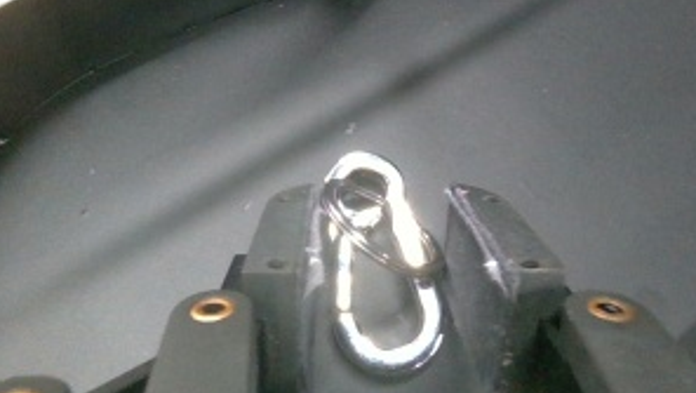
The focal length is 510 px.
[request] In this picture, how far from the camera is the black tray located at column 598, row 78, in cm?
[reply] Approximately 15.0cm.
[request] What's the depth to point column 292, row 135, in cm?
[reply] Approximately 13.0cm.
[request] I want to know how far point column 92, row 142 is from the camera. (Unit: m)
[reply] Approximately 0.123m.
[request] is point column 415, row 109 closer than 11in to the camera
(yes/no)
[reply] Yes.
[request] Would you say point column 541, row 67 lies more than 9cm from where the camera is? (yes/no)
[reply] Yes.
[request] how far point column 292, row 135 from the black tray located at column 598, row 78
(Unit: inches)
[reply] Approximately 3.6in.
